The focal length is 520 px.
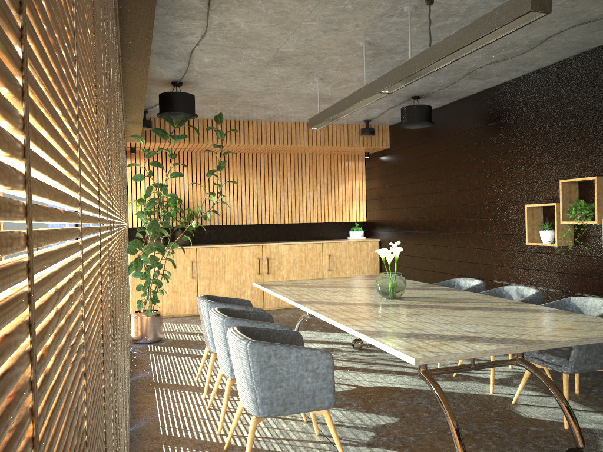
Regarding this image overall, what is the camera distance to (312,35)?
16.7 feet

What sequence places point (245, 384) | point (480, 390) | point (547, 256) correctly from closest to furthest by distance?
point (245, 384) → point (480, 390) → point (547, 256)

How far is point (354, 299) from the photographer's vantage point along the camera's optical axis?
16.2 ft

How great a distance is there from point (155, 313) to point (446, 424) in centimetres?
456

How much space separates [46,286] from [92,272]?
438mm

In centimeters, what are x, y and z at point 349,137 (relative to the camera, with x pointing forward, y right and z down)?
(990, 91, -168)

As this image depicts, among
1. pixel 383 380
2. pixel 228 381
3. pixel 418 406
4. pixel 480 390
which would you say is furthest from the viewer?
pixel 383 380

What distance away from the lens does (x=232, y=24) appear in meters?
4.76

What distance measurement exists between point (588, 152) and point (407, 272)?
4.38 meters

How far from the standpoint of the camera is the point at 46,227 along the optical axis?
16.5 meters

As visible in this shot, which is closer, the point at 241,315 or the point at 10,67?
the point at 10,67

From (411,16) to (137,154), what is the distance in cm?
657

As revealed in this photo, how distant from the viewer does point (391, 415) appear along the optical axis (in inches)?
177

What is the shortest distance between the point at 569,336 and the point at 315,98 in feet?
17.6

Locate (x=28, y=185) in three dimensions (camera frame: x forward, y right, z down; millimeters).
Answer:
(294, -153, -23)

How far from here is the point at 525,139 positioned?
669 cm

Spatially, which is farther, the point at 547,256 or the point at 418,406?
the point at 547,256

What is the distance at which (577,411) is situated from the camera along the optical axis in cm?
448

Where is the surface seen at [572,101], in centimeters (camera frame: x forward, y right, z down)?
(598, 310, -143)

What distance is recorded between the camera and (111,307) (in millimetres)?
1404

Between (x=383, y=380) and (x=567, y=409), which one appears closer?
(x=567, y=409)

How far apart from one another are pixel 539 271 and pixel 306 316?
2991mm

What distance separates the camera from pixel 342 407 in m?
4.70
